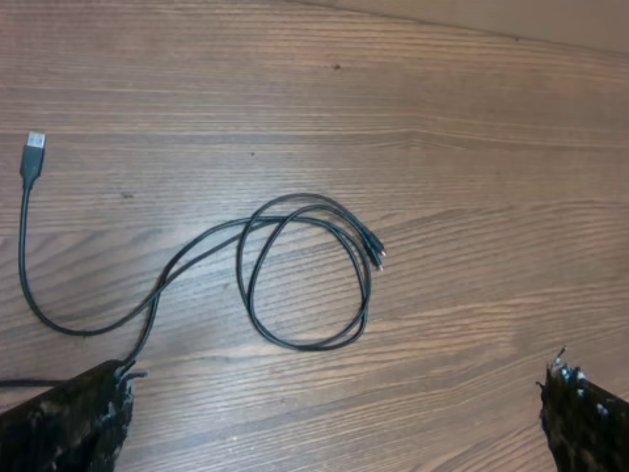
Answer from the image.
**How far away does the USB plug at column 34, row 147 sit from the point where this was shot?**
381 millimetres

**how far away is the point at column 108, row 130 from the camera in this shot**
408 millimetres

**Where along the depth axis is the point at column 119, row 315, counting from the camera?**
389 millimetres

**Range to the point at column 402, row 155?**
517 millimetres

